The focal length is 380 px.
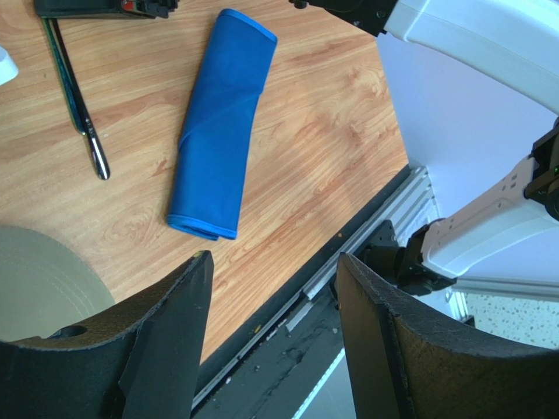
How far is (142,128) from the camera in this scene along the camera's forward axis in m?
0.368

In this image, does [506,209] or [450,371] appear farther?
[506,209]

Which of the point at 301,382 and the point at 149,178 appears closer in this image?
the point at 149,178

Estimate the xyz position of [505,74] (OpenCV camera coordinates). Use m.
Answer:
(0.158, -0.094, 0.264)

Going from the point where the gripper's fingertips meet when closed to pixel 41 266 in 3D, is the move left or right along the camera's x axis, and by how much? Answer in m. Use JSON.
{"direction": "left", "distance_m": 0.174}

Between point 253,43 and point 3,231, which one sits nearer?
point 3,231

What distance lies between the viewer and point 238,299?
0.444m

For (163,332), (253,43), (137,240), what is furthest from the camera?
(253,43)

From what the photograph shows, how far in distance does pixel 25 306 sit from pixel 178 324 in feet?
0.750

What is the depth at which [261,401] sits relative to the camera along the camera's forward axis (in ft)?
1.501

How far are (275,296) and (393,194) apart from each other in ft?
1.163

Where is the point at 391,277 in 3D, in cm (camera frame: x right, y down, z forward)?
(16.8, 10.3, 57.2)

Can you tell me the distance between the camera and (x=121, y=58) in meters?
0.355

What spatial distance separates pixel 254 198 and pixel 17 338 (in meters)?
0.279

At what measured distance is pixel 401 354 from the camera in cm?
7.4

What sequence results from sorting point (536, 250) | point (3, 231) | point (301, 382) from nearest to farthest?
point (3, 231) < point (301, 382) < point (536, 250)

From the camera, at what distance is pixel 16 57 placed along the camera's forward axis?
29.4 cm

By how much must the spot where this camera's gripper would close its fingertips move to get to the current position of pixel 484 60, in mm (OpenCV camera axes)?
(144, -124, 113)

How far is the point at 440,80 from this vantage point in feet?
2.276

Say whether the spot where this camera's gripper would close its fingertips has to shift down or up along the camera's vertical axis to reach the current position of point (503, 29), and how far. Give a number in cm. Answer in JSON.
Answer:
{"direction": "up", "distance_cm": 13.5}

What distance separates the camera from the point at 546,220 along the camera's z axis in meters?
0.352

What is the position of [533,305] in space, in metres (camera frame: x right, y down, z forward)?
(0.569, 0.216, 0.843)

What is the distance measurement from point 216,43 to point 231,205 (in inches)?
7.01

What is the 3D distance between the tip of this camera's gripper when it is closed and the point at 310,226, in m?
0.397

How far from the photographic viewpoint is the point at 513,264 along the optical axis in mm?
818

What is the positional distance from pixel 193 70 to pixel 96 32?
10.1 cm

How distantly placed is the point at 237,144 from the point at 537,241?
0.668 metres
